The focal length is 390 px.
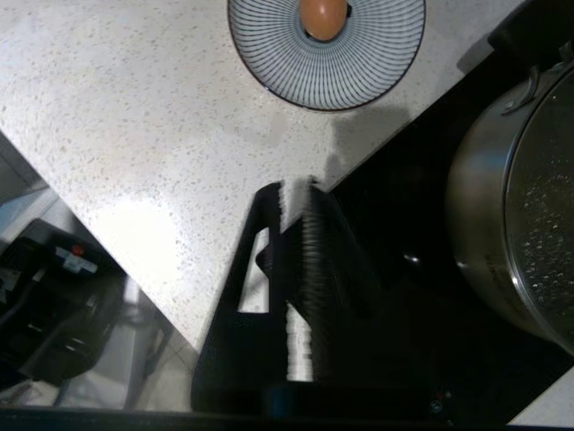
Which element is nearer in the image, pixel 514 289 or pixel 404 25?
pixel 514 289

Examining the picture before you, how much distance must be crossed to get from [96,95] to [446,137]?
342mm

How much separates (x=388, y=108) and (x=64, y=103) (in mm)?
314

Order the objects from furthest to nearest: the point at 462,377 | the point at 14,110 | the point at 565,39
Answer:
the point at 462,377 → the point at 14,110 → the point at 565,39

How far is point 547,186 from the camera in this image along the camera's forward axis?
0.291 meters

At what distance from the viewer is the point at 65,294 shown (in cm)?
92.4

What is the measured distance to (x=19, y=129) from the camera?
13.83 inches

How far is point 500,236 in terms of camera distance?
0.285m

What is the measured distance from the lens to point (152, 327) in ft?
3.168

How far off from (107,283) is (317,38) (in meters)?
0.815

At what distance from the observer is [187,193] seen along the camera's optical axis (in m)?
0.375

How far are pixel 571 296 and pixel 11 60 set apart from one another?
1.666 feet

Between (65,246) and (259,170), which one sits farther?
(65,246)

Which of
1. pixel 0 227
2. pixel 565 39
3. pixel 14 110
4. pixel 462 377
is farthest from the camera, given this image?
pixel 0 227

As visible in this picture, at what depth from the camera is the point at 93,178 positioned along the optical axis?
362mm

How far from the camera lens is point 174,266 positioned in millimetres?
377

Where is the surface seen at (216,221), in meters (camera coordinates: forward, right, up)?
(0.380, -0.070, -0.006)

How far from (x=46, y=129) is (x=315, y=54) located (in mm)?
264

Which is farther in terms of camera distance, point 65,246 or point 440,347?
point 65,246

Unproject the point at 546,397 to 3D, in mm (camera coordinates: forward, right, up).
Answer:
(434, 274, -193)

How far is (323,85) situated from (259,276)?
0.629 ft

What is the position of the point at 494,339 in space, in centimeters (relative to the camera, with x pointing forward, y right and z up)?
(42.0, 21.3, -12.8)

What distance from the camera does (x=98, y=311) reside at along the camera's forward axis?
94.7 centimetres
